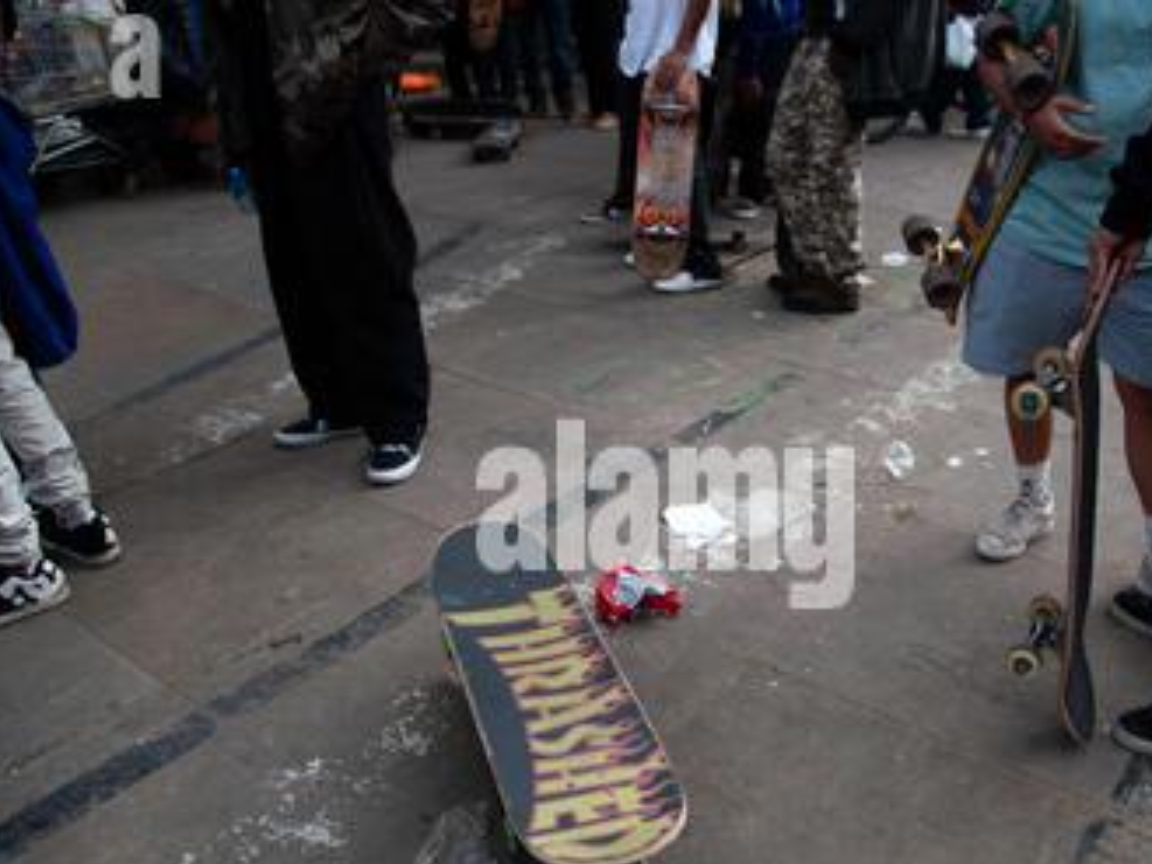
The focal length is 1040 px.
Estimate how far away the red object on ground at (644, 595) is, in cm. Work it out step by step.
Edge pixels: (593, 604), (681, 590)
Actual size ~ 24.9 cm
Apparent size = sqrt((681 - 593)**2 + (604 - 590)**2) = 89 px
Depth = focal length * actual size / apparent size = 1040 * 24.9 / 89 = 291.0 cm
